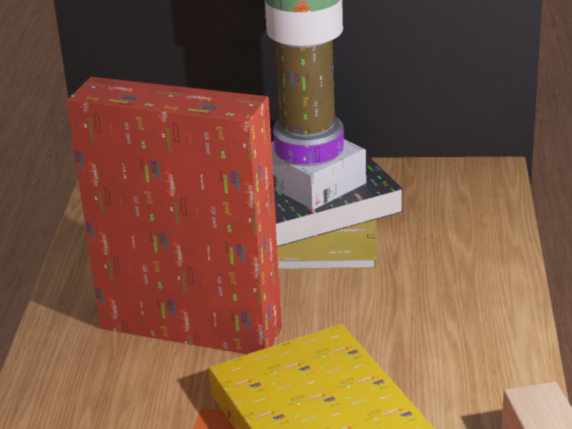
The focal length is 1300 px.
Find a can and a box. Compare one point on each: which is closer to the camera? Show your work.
Can: at (309, 146), depth: about 153.8 cm
Box: at (179, 212), depth: about 133.5 cm
Depths: 133.5 < 153.8
Closer: box
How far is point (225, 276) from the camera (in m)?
1.360
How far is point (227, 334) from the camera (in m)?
1.401
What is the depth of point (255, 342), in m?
1.394
